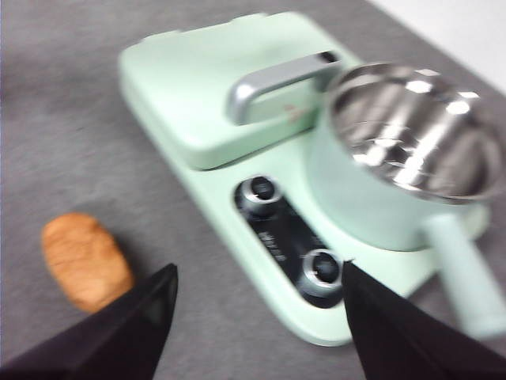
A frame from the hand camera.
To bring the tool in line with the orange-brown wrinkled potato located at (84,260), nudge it left.
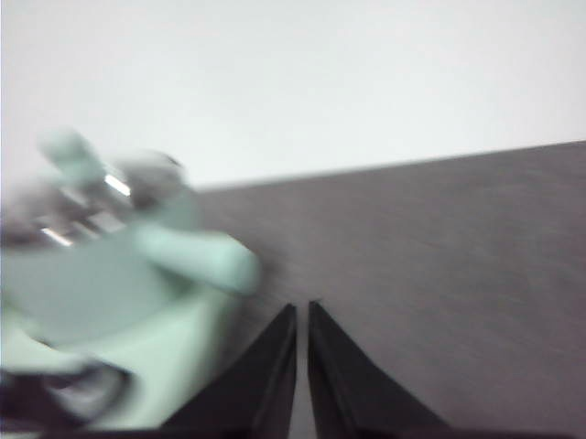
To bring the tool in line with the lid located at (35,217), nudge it left.
